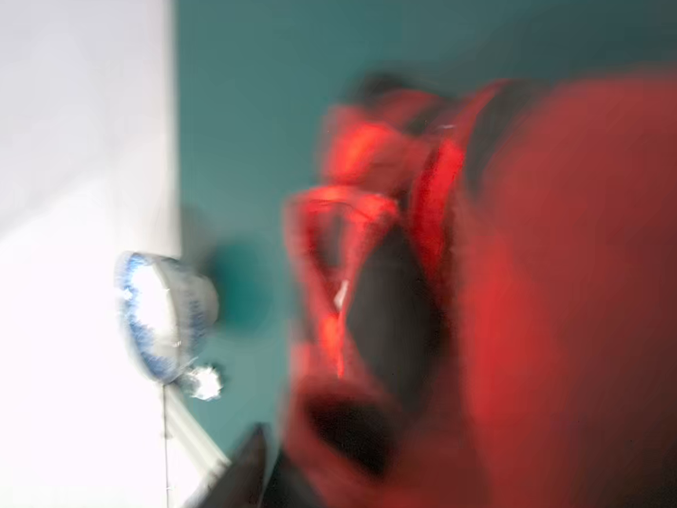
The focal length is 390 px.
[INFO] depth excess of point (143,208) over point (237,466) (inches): 14.4
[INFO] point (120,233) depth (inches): 17.5
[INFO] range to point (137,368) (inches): 19.9
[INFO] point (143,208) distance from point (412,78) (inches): 13.9
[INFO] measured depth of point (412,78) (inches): 8.2
